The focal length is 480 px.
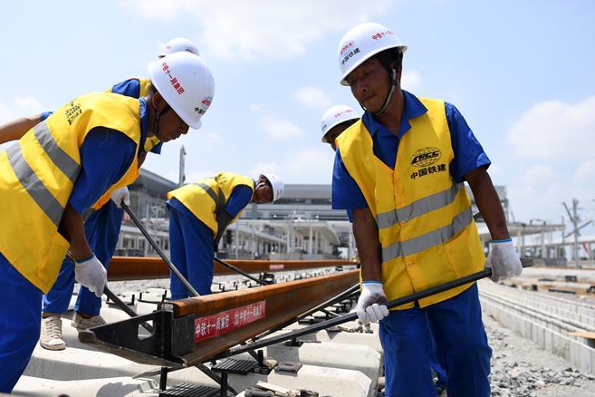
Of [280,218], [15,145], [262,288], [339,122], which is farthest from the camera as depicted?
[280,218]

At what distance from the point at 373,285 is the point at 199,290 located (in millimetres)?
2490

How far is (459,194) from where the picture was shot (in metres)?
2.74

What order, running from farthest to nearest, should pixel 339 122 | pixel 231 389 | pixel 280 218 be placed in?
pixel 280 218 → pixel 339 122 → pixel 231 389

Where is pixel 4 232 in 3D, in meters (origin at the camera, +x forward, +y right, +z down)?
(1.78, -1.12, 0.13)

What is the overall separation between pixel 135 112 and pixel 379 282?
60.9 inches

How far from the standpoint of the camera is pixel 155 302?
16.3 feet

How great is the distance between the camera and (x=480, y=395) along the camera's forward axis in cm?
256

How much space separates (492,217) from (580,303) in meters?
15.9

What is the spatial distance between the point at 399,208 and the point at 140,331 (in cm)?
241

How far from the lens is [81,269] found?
2.31 meters

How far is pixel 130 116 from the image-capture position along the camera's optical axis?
2.04 m

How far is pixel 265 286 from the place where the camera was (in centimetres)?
352

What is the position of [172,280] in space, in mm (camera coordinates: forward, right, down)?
(4598, -1219, 798)

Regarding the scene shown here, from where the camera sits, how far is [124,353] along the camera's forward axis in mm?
1818

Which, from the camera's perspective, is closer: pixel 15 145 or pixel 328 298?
pixel 15 145

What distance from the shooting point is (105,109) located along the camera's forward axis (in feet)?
6.55

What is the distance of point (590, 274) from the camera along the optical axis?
1526 inches

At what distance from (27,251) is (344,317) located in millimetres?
1675

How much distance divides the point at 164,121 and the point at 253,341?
58.7 inches

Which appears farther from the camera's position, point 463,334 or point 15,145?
point 463,334

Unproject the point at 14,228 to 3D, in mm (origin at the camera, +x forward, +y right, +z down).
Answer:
(1789, -1093, 117)

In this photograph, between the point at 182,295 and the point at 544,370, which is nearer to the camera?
the point at 182,295
